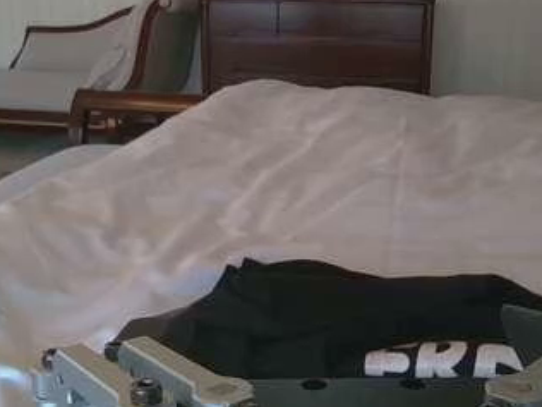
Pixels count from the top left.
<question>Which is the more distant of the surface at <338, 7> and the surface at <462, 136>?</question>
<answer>surface at <338, 7></answer>
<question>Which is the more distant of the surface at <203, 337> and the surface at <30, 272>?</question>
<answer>surface at <30, 272></answer>
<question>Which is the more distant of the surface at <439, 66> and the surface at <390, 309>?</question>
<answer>surface at <439, 66></answer>
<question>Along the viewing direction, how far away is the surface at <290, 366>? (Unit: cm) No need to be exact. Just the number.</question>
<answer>47</answer>
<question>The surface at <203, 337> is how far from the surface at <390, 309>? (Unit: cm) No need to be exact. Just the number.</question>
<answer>14</answer>
